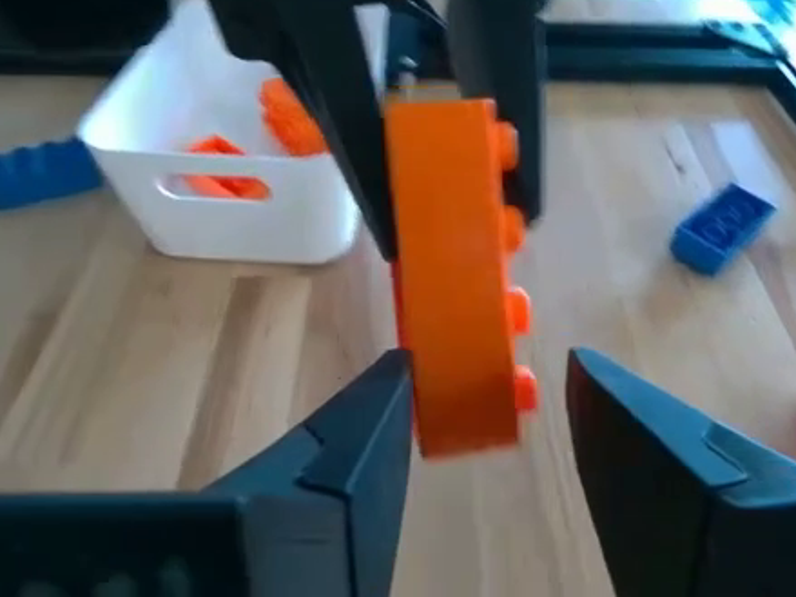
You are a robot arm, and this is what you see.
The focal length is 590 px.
[request] Which way does the blue block located at x=724, y=224 slide in the picture if it's pulled away from the orange block located at x=461, y=313, right or left?
Options: right | left
[reply] right
[request] Imagine looking back at the camera from the far side of the scene. Would the orange block located at x=461, y=313 be on your left or right compared to the blue block located at x=724, y=224?
Options: right | left
[reply] right
[request] If the orange block located at x=461, y=313 were put where the blue block located at x=724, y=224 is and the blue block located at x=724, y=224 where the orange block located at x=461, y=313 is, would the blue block located at x=724, y=224 be moving toward the camera?
Options: yes | no
[reply] yes
